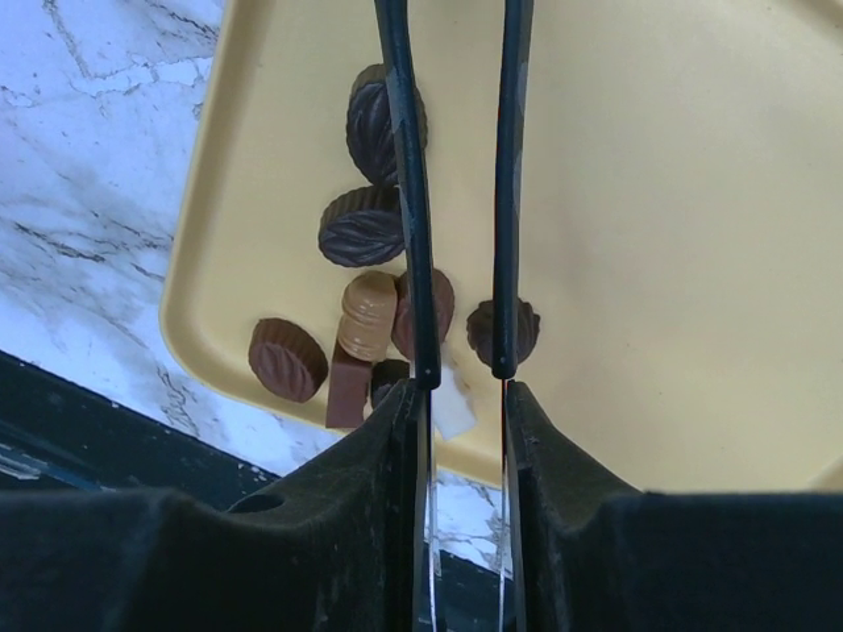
Prompt: The tray near (x=781, y=279) should sit in the middle of the final image. Adding canvas is not allowed, only trimming: which side, right or left?
[a] left [b] right
Response: [a] left

Prompt: When the marble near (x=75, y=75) is dragged toward the photo's centre, which side of it trails, right or left?
[a] right [b] left
Response: [b] left

Prompt: Suppose the lens faces north horizontally: is the marble more to the west or east of the image centre?
[a] east [b] west
Response: [b] west

